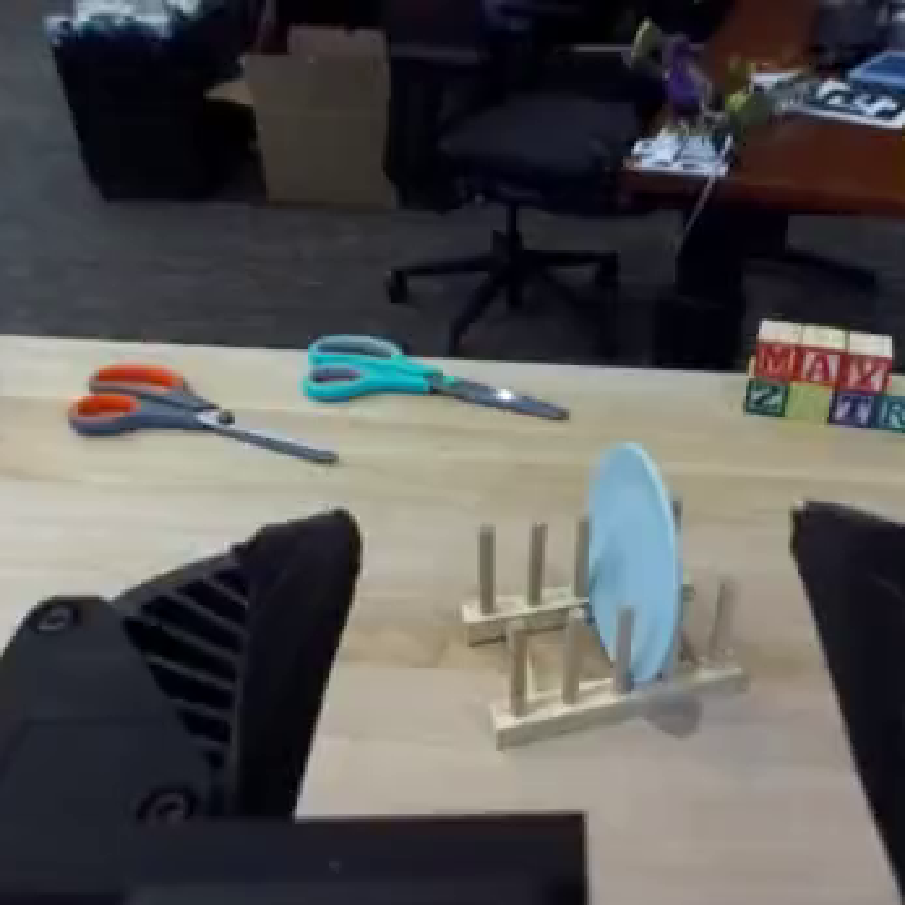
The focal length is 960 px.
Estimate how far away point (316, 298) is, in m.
2.814
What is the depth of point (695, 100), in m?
1.425
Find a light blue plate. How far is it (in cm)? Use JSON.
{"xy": [637, 535], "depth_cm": 44.4}
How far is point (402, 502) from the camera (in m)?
0.596
